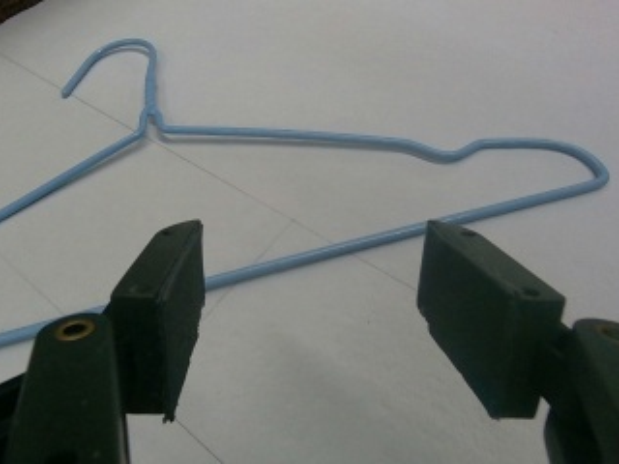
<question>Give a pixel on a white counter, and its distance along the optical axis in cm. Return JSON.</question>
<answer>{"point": [407, 66], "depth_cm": 25.4}</answer>
